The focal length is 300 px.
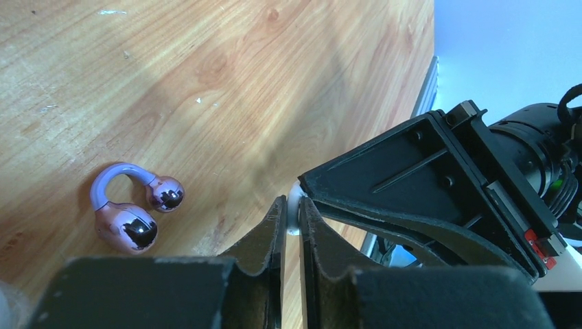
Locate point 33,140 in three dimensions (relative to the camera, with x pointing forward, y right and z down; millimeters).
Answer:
(76, -68, -7)

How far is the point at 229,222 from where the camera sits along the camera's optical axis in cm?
14.4

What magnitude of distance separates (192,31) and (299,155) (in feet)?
0.33

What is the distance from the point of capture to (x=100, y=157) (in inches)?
3.55

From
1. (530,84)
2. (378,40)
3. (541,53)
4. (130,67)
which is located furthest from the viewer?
(530,84)

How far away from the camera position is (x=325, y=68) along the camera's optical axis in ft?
0.67

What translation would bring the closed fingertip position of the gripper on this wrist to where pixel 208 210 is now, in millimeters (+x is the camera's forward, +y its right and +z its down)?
(-18, -37, 1)

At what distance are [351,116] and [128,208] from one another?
201mm

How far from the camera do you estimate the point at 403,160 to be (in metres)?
0.16

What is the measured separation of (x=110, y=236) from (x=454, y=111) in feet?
0.55

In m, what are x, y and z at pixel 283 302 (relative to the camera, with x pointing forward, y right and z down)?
(0.202, -0.009, 0.092)

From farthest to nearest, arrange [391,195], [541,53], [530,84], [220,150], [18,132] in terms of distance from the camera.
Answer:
[530,84] → [541,53] → [391,195] → [220,150] → [18,132]

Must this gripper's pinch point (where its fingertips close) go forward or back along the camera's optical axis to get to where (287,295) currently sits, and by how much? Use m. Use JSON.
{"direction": "forward", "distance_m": 0.054}

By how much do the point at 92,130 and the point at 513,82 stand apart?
693mm

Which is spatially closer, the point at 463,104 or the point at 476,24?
the point at 463,104

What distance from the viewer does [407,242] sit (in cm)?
17.6

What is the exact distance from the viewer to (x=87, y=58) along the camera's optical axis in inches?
3.28

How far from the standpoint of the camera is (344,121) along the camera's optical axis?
242 mm

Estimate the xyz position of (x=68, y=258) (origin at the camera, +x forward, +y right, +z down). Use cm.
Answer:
(8.7, -6.7, 2.7)

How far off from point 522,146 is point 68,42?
0.22 meters

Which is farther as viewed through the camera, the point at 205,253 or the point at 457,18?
the point at 457,18

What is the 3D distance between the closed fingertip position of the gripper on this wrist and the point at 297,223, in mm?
13

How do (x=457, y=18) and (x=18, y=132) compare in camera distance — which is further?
(x=457, y=18)

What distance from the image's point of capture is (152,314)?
31 millimetres

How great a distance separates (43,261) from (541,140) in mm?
250

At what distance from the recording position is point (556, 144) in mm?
186

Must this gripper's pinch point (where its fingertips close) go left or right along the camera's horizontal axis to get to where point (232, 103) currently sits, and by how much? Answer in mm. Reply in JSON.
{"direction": "left", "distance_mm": 27}
